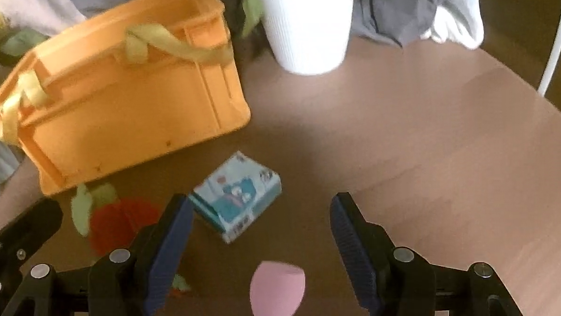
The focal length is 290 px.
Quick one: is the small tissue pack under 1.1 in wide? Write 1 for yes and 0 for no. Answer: 0
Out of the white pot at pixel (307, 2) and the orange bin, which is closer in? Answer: Pretty sure it's the orange bin.
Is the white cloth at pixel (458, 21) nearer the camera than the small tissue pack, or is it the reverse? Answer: The small tissue pack is closest.
